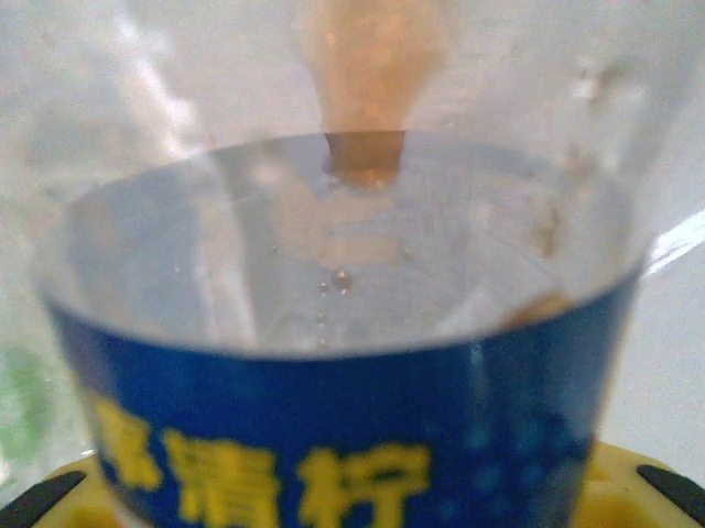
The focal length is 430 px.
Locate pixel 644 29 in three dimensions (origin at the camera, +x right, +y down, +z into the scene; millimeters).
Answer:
(70, -57, 103)

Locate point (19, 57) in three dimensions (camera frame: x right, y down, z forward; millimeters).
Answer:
(-106, -65, 136)

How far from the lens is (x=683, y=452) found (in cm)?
12.5

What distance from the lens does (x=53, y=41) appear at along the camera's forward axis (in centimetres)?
13.3

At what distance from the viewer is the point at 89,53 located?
0.132 meters

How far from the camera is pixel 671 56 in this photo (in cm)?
10.4

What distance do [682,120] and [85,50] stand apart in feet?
0.554

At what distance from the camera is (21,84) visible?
0.452 ft

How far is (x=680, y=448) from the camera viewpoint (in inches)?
4.92

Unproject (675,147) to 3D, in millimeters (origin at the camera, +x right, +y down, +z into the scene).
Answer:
(82, -29, 109)

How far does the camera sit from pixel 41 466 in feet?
0.584

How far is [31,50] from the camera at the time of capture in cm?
13.5

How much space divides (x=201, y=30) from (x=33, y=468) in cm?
18.5

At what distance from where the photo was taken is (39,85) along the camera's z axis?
0.138 metres
